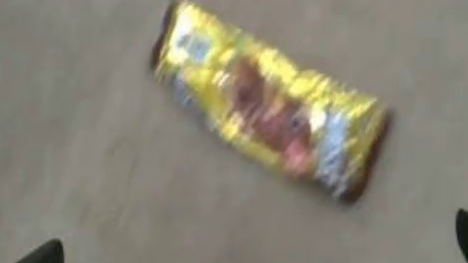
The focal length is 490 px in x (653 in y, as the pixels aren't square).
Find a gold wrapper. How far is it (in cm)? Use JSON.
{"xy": [272, 100], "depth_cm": 42.1}
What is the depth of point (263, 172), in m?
0.407
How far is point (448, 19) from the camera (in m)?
0.449
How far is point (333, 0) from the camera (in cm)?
46.0
